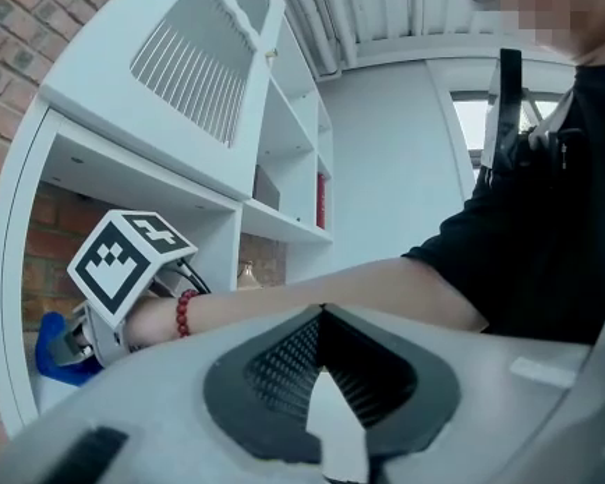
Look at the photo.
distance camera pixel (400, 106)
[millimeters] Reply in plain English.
Relative to the camera, pixel (400, 106) sits at a depth of 1243 mm.
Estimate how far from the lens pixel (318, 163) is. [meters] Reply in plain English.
In camera coordinates, pixel (318, 163) has a depth of 0.87 m.
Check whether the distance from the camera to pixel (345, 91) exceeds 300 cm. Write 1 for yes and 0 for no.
0
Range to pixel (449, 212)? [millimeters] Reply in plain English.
Seen from the camera, pixel (449, 212) lies at a depth of 1090 mm.
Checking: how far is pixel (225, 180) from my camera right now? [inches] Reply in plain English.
The depth of pixel (225, 180) is 11 in.
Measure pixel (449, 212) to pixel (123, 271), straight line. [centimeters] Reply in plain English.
Straight-line distance, pixel (449, 212) to pixel (123, 271): 140 cm.
